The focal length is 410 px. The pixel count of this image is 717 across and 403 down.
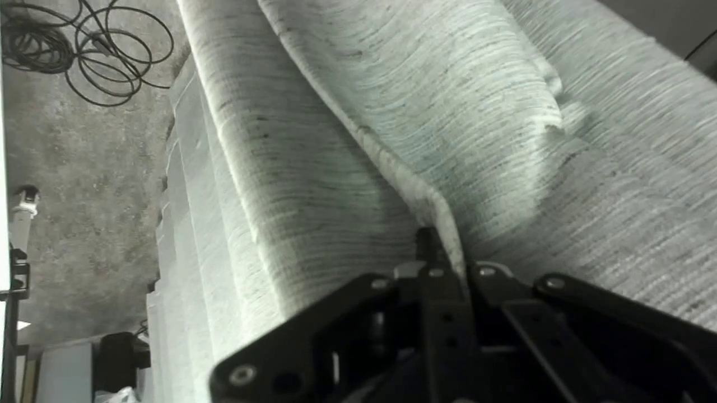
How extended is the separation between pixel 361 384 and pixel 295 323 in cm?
2.9

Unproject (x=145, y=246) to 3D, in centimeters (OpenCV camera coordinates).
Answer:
(-121.1, 25.0, 233.0)

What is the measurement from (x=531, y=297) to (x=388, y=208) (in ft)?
0.230

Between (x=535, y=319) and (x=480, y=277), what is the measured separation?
29 millimetres

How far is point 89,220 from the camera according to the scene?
203.4 centimetres

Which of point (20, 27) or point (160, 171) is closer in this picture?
point (20, 27)

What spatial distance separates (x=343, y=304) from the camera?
110 mm

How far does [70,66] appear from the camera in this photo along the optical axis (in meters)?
1.385

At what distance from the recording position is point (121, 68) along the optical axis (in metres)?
1.462

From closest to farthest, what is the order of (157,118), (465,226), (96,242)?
(465,226), (157,118), (96,242)

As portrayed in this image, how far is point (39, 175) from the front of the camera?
173.5cm

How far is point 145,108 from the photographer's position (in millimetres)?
1637

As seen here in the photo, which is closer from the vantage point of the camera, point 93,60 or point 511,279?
point 511,279

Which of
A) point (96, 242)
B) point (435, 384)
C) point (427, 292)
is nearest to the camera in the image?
point (435, 384)

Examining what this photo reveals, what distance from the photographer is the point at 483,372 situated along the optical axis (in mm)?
78

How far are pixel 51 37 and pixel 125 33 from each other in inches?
8.14

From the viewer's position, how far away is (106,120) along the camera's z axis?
1615 mm

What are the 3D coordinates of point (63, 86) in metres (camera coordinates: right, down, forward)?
(-1.047, -0.411, 1.457)

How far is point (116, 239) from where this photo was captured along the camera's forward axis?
7.252 ft

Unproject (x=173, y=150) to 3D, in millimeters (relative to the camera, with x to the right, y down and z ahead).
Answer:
(-805, -226, 1781)

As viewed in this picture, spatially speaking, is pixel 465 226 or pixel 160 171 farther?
pixel 160 171

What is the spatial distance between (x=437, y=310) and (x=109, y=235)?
2.458m

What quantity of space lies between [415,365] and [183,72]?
1.604m
